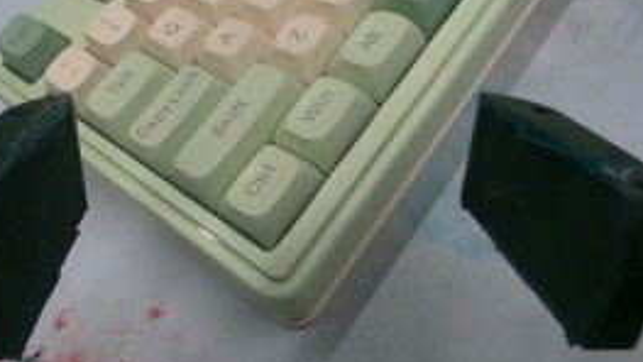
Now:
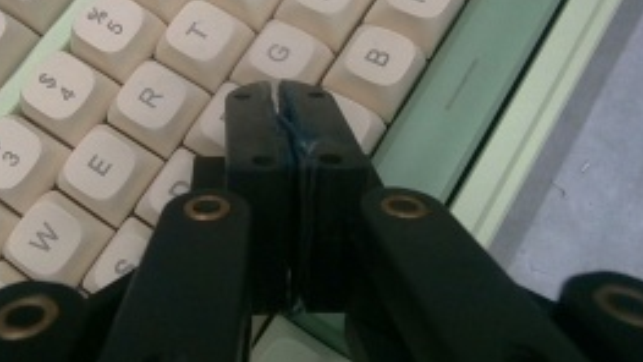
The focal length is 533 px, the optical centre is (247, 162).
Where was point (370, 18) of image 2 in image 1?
out of view
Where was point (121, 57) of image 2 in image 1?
out of view
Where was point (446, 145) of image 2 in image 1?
out of view
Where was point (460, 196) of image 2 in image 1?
out of view
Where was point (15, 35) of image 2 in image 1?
out of view
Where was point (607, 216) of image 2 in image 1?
out of view
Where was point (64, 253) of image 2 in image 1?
out of view
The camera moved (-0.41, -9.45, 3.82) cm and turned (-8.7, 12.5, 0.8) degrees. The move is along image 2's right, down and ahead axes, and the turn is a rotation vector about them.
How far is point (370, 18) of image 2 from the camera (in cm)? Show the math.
In image 1: out of view, so can't triangulate
Depth by eye ≈ 12.3 cm
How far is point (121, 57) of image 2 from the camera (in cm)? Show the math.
In image 1: out of view, so can't triangulate
Depth by eye ≈ 12.1 cm
